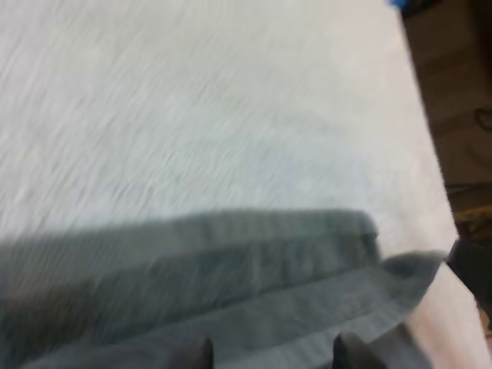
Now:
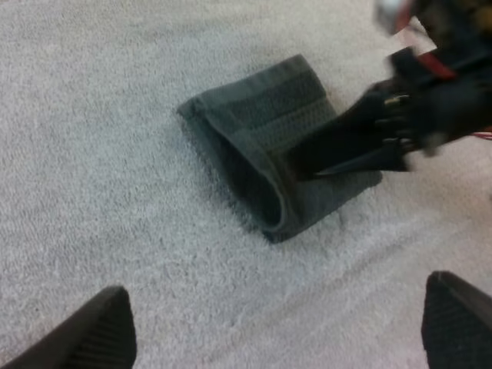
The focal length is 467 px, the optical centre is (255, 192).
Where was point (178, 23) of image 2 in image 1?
[261, 48]
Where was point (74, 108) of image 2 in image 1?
[108, 134]
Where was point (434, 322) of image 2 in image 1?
on the gripper
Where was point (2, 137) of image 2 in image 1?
out of view
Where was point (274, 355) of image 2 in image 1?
out of view
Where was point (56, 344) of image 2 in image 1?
on the gripper
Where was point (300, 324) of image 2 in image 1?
out of view
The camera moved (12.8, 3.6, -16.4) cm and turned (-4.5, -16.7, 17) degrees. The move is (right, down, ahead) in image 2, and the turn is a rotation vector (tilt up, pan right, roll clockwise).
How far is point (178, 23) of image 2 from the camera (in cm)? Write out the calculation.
Match in image 1: (261, 48)
Lens distortion: small
Corrected for the turn = (261, 48) rotated by (4.5, 16.7, -17) degrees = (350, -15)
Disparity in x = 350 - 178 = 172 px
Pixels from centre = 350 - 255 = 95 px
Depth = (focal length * move right - pixels from centre * move ahead) / disparity = (467 * 12.8 - 95 * (-16.4)) / 172 = (5977.6 - (-1558)) / 172 = 7535.6 / 172 = 43.8 cm
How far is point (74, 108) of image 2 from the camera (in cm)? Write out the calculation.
Match in image 1: (108, 134)
Lens distortion: small
Corrected for the turn = (108, 134) rotated by (4.5, 16.7, -17) degrees = (231, 125)
Disparity in x = 231 - 74 = 157 px
Pixels from centre = 231 - 255 = -24 px
Depth = (focal length * move right - pixels from centre * move ahead) / disparity = (467 * 12.8 - (-24) * (-16.4)) / 157 = (5977.6 - 393.6) / 157 = 5584 / 157 = 35.6 cm
